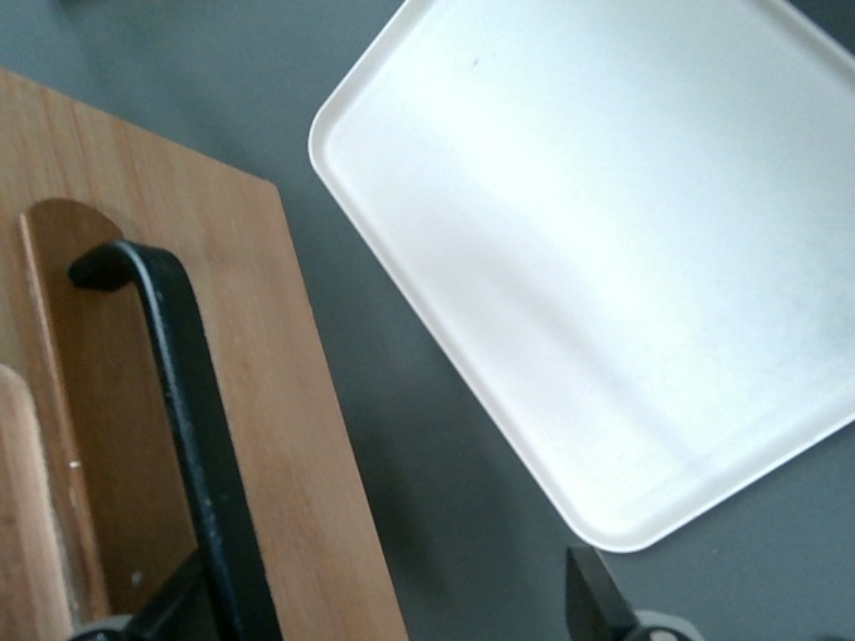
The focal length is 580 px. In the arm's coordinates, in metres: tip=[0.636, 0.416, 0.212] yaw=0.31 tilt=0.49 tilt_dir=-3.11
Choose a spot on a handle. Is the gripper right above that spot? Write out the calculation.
Handle: pixel (202, 447)
Where the gripper would land: (582, 443)
Error right in the picture ~ -0.023 m
Error up in the picture ~ 0.035 m
Picture right, in the arm's axes = (cos(yaw), sin(yaw)) = (cos(0.31), sin(0.31)) = (0.952, 0.305)
Picture up, in the arm's axes = (-sin(yaw), cos(yaw)) = (-0.305, 0.952)
Move = error right * picture right + error up * picture up = -0.023 * (0.952, 0.305) + 0.035 * (-0.305, 0.952) = (-0.033, 0.026) m
New position = tip + move = (0.636, 0.416) + (-0.033, 0.026) = (0.603, 0.442) m
Distance to move = sqrt((-0.033)**2 + 0.026**2) = 0.042 m
Lined up (within 0.02 m)? 0.042 >= 0.02, so no
